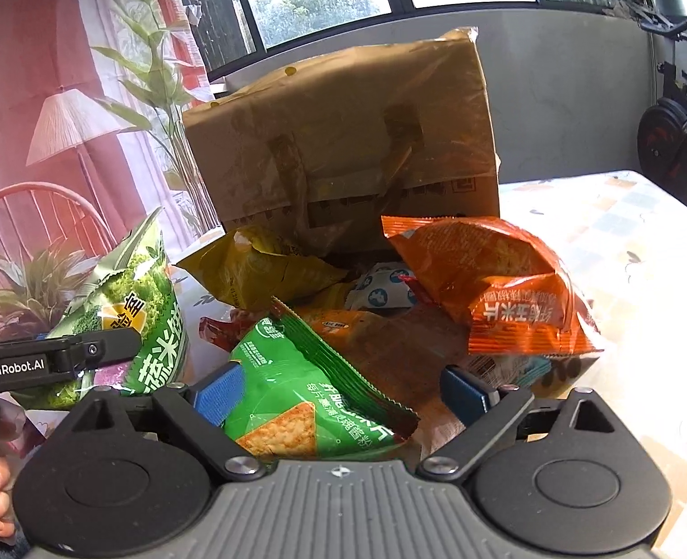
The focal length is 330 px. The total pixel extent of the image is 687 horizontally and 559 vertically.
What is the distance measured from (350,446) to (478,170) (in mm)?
230

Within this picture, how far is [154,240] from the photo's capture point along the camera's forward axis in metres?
0.200

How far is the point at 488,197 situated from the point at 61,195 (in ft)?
2.109

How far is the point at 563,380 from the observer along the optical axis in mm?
181

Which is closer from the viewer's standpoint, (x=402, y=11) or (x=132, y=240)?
(x=132, y=240)

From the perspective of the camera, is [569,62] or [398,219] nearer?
[398,219]

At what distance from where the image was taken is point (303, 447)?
5.10 inches

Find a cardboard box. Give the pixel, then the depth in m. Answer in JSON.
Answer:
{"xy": [343, 137], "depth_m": 0.269}

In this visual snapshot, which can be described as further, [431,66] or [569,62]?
[569,62]

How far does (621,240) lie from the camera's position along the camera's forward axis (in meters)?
0.274

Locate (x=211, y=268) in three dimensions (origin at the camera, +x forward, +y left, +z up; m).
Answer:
(0.298, 0.123, 0.010)

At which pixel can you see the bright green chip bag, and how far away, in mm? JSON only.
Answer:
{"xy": [297, 385], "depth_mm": 151}

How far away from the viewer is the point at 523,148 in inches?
53.92

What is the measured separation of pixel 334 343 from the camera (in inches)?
9.49

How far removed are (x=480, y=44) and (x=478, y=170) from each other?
4.583 ft

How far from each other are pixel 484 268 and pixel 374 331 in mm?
87

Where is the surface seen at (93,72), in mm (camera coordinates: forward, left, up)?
(447, 508, 429)

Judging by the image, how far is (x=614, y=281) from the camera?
23.2cm

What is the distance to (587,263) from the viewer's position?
0.266 metres
